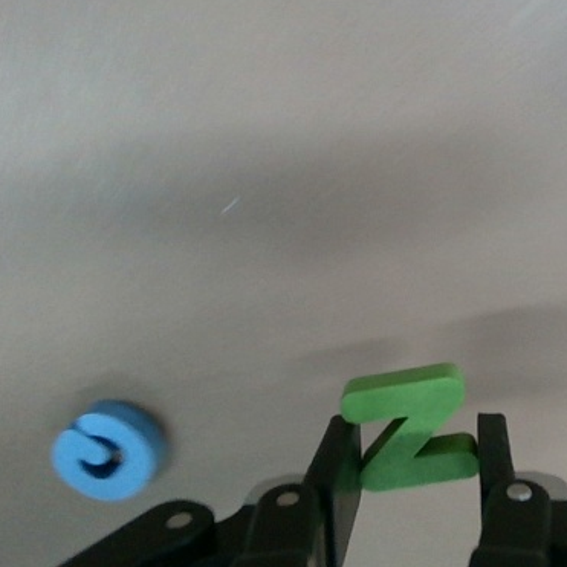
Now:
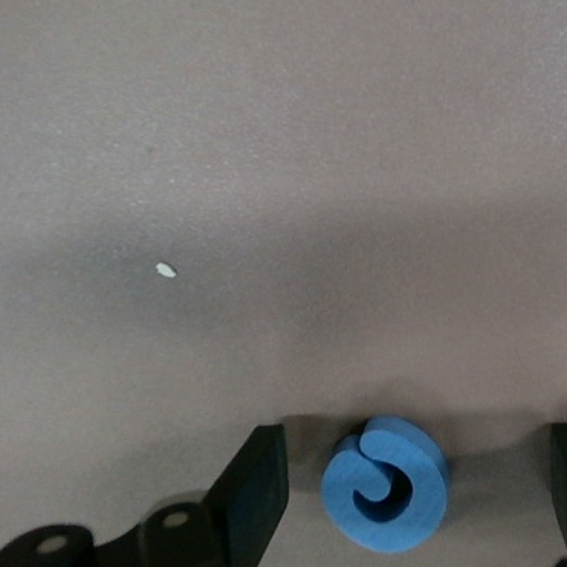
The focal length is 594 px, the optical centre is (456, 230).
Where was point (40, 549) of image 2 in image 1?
on the gripper
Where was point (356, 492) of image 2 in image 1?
[80, 458]
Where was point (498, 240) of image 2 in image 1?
[171, 268]
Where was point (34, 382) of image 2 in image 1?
out of view
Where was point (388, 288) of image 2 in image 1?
[91, 305]
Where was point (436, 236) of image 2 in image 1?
[122, 265]
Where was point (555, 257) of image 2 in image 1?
[215, 279]
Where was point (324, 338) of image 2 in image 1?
[46, 345]
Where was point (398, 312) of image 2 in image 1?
[101, 323]
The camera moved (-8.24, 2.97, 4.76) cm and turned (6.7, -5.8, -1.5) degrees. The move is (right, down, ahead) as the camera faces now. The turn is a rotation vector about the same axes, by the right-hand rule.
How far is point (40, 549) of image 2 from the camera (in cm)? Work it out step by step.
Same point in image 1: it moves with the camera, so can't triangulate
Depth by eye ≈ 9.9 cm
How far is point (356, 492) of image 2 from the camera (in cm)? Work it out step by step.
Same point in image 1: (80, 458)
Lens distortion: small
With the camera's turn undone = (80, 458) rotated by (-6.7, 5.8, 1.5) degrees = (137, 516)
Parallax in x = 137 − 356 = -219 px
Pixels from centre = 137 − 456 = -319 px
Depth = (focal length × move right − pixels from centre × move ahead) / parallax = (594 × (-8.24) − (-319) × 4.76) / (-219) = (-4894.56 − (-1518.44)) / (-219) = -3376.12 / (-219) = 15.4 cm
